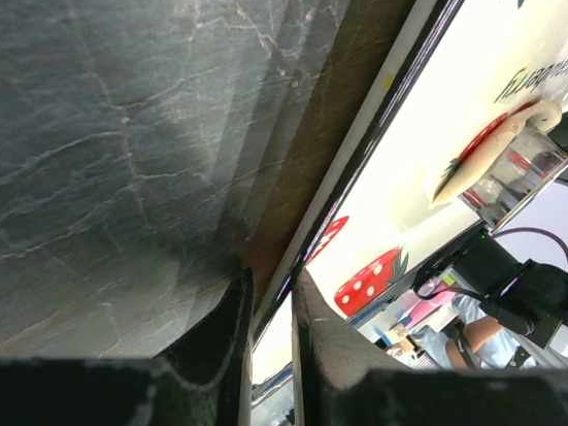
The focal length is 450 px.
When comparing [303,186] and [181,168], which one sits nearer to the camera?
[181,168]

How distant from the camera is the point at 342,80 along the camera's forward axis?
0.332ft

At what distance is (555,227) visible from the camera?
2.584 ft

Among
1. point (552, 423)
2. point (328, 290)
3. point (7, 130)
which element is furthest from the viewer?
point (328, 290)

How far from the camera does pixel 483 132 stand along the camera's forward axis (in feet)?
0.725

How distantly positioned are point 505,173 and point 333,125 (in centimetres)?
16.4

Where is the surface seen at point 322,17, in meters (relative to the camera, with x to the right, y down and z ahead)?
(0.007, -0.035, 0.080)

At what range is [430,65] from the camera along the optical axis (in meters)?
0.118

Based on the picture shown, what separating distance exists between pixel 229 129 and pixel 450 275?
0.561m

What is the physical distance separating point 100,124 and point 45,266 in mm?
32

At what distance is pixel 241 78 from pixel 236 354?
0.049 m

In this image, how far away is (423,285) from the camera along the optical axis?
1.709ft

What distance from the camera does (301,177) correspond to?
0.405 feet

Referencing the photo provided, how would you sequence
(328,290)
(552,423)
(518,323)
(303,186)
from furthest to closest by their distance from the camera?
(518,323) → (328,290) → (303,186) → (552,423)

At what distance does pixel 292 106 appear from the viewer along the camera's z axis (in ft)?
0.313

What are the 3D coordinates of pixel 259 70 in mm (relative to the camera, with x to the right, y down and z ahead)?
(-4, -25, 80)

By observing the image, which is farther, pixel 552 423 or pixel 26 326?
pixel 26 326

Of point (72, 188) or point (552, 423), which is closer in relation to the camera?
point (552, 423)

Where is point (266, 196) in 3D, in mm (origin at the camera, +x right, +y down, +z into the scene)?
(-5, -4, 119)

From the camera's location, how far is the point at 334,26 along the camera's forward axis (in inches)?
3.33

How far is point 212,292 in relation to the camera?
144 millimetres

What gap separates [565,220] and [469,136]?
695mm

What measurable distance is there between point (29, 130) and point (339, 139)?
8.1 cm
